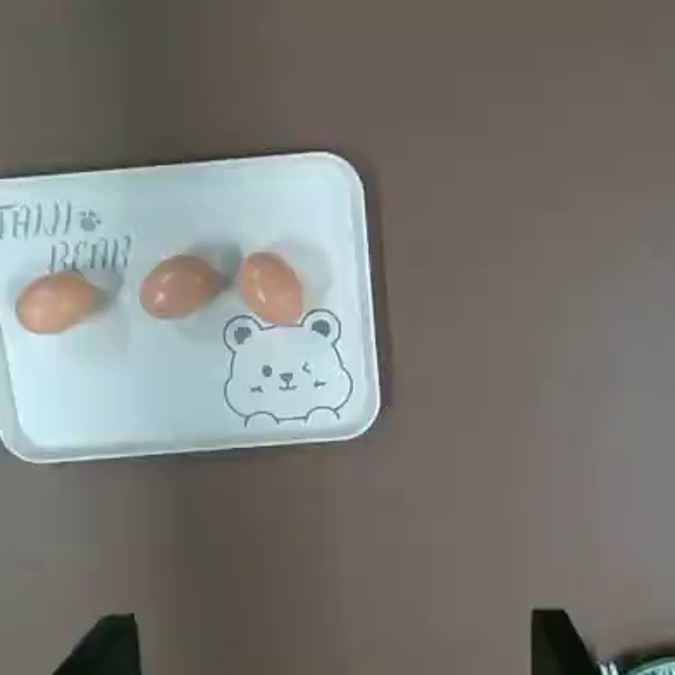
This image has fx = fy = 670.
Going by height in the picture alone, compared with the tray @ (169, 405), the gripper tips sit lower.
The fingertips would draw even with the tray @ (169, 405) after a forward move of 379 mm.
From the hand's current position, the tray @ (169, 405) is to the left.
